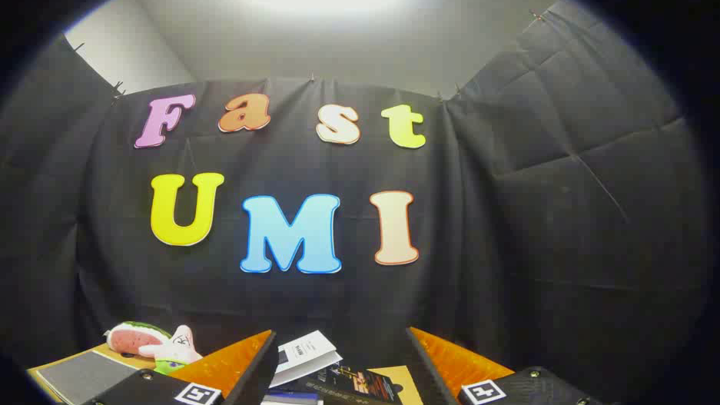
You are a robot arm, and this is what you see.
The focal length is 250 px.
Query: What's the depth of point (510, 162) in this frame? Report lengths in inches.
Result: 28.9 inches
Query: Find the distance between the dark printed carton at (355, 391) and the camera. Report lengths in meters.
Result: 0.378 meters
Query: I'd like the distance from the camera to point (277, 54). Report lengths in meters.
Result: 1.257 meters
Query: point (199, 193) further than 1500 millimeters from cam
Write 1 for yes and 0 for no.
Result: 0
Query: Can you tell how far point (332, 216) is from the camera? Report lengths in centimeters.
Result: 88.8 centimeters
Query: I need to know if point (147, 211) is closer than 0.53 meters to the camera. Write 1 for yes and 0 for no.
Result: 0
